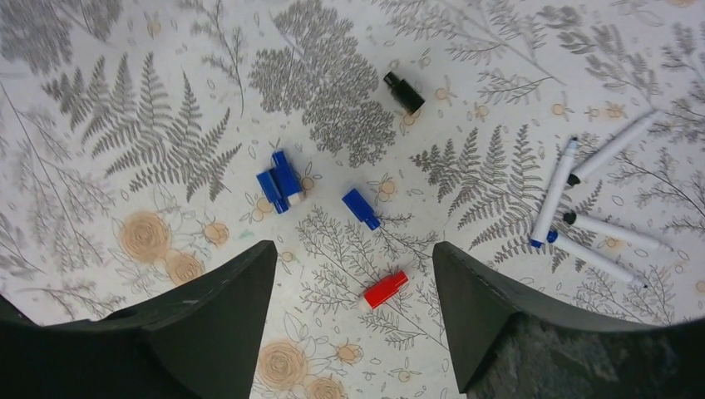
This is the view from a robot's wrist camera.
**To slide the red cap at (385, 288) away from the blue cap at (265, 178), which way do I push it, right or left, from the camera's view?**
right

**Starting at the blue cap at (265, 178) in the picture, which horizontal direction leads away from the red cap at (385, 288), right or left?**
left

